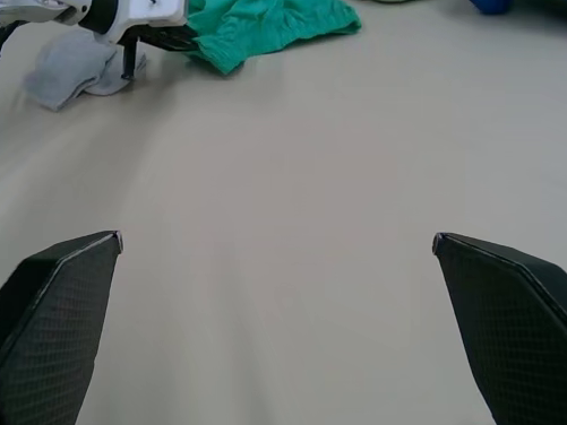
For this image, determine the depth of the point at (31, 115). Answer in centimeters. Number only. 48.7
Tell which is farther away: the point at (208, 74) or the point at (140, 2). point at (208, 74)
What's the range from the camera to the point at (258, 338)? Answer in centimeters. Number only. 26.1
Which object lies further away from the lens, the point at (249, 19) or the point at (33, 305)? point at (249, 19)
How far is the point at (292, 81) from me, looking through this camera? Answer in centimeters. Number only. 48.3
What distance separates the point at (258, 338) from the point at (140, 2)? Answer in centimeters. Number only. 32.5
